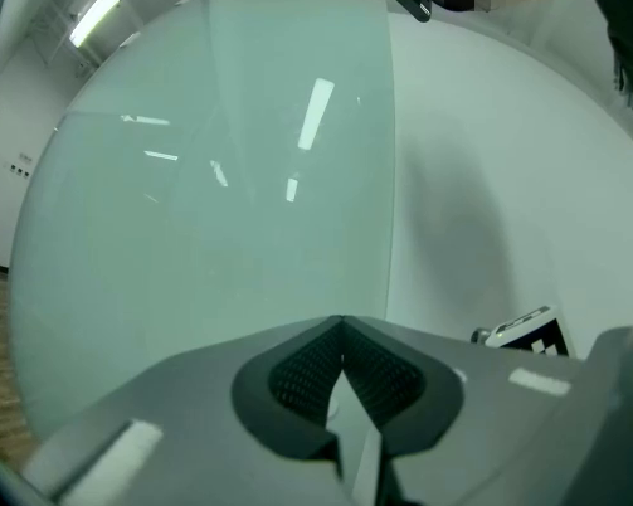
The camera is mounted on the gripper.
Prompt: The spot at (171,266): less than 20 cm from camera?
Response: No

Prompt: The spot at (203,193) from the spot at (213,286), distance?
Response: ~18.8 cm

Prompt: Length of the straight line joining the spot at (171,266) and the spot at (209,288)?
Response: Somewhere around 9.7 cm.

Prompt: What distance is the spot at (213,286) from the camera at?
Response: Estimated at 36.2 cm.

